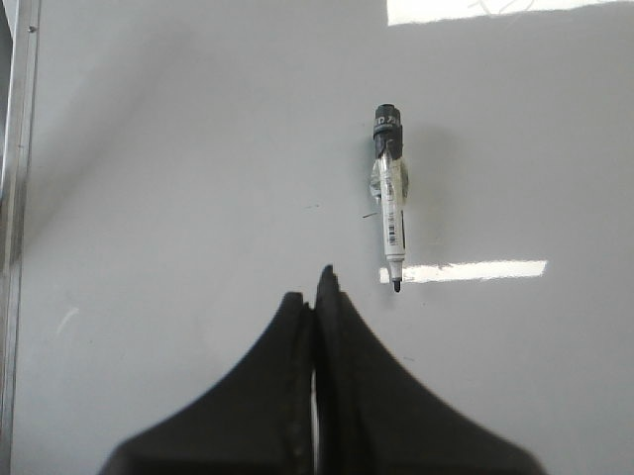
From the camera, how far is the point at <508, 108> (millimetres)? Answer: 383 mm
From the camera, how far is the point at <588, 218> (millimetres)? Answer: 361 mm
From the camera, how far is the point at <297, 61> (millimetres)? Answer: 403 mm
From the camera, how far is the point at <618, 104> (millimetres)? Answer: 378 mm
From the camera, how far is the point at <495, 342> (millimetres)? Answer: 346 mm
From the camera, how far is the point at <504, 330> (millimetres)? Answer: 348 mm
